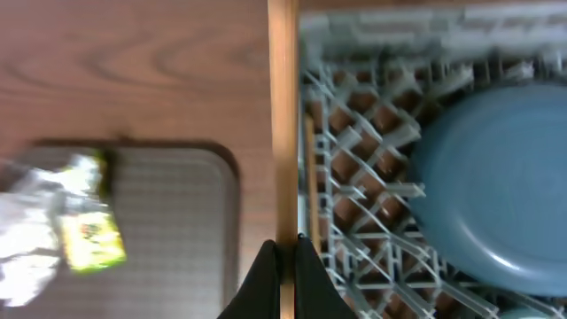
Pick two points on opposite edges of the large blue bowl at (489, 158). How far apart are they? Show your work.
Actual size ≈ 17.4 cm
Opposite edges: (488, 91), (488, 283)
Size in the image = 283 − 91 = 192 px
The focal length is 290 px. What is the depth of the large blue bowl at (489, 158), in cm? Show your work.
Distance = focal length × actual size ÷ size in the image = 290 × 17.4 ÷ 192 = 26.3 cm
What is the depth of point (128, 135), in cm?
36.4
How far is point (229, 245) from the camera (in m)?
0.34
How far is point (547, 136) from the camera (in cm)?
23.4
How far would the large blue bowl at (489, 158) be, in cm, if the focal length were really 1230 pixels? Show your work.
Distance = focal length × actual size ÷ size in the image = 1230 × 17.4 ÷ 192 = 111.5 cm
